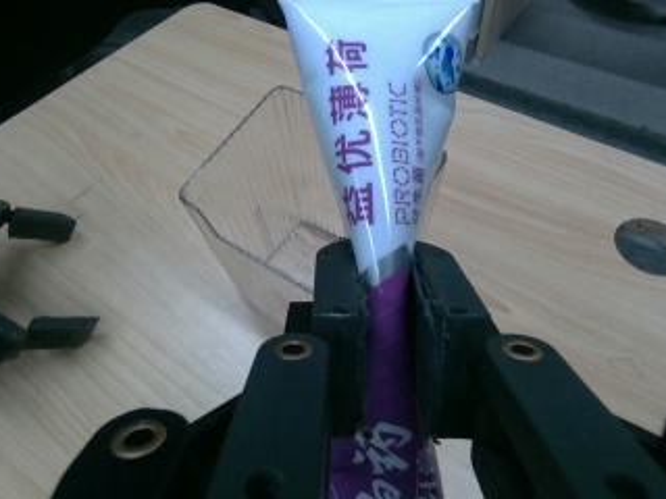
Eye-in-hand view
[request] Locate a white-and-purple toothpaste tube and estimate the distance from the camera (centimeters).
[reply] [379, 134], 8.5 cm
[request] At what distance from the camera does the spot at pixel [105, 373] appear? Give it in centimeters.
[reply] 29.3 cm
